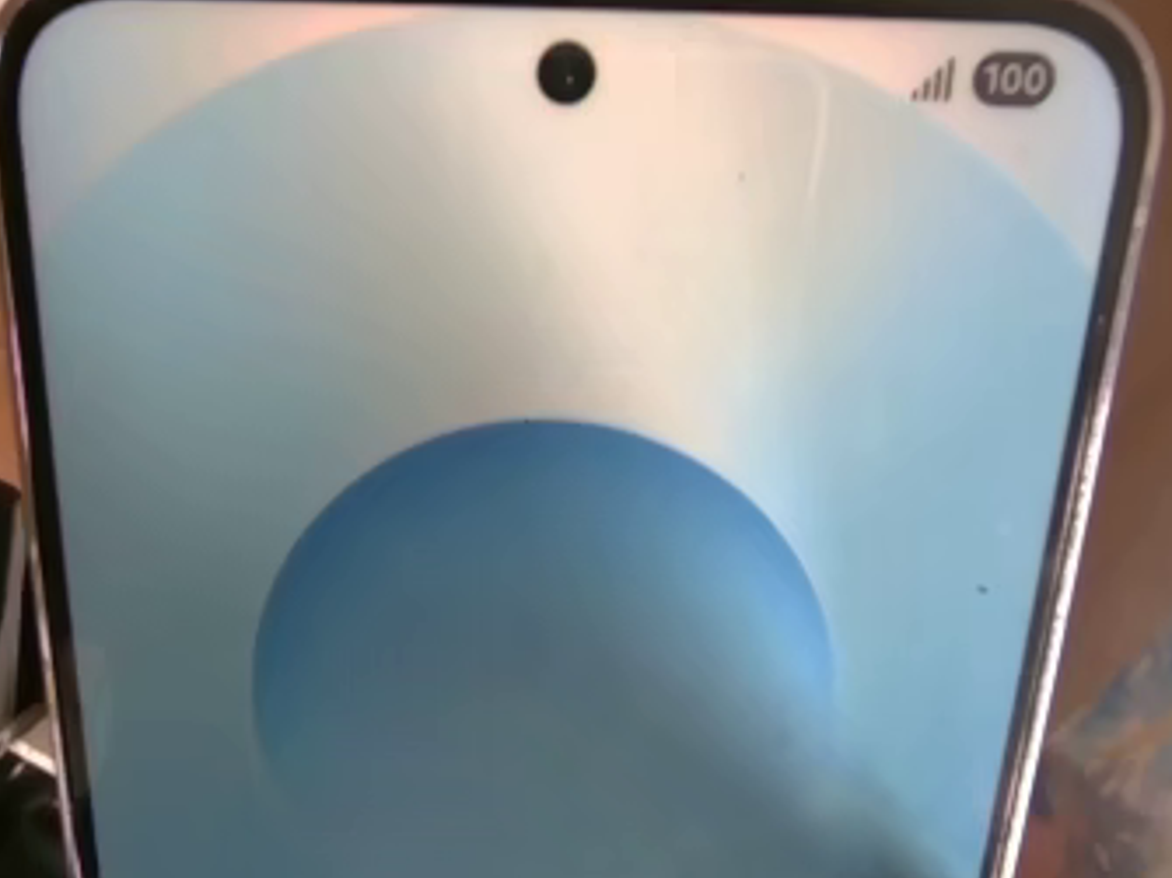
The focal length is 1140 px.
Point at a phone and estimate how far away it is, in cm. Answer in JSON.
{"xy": [568, 295], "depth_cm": 7.1}
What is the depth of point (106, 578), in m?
0.077
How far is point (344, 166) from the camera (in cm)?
6.9
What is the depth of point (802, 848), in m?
0.083
